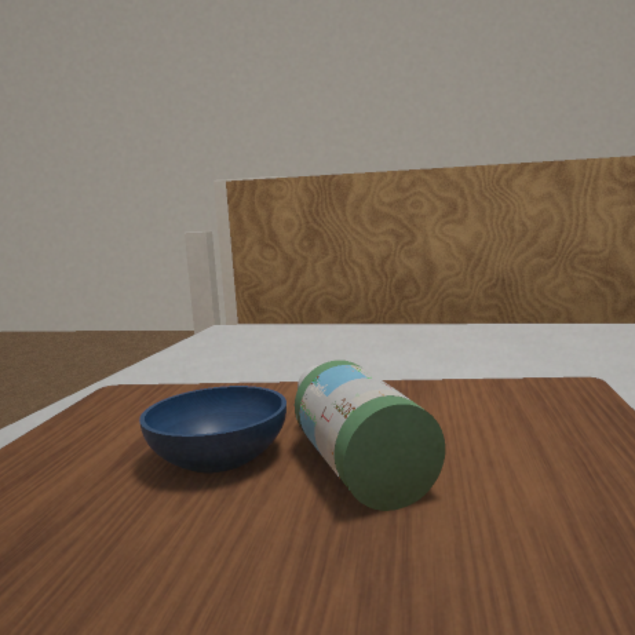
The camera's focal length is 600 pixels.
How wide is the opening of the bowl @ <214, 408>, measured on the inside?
about 0.086 metres
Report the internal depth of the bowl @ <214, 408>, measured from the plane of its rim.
about 0.029 metres
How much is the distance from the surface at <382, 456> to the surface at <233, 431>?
about 0.091 metres
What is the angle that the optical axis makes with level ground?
about 11°
